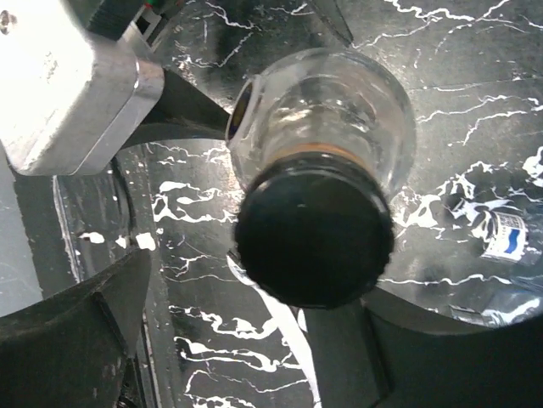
The small labelled bottle at pixel (535,241) sits on which side of the fingers, left or right? Reply in plain English. -> To center on the small labelled bottle at pixel (535,241), the arm must translate right.
What advance is still needed to bring the fingertips level with the small labelled bottle at pixel (535,241), in centimetres? Reply in plain English. -> The small labelled bottle at pixel (535,241) lies ahead of the gripper tips, along the gripper axis, by 4.8 centimetres.
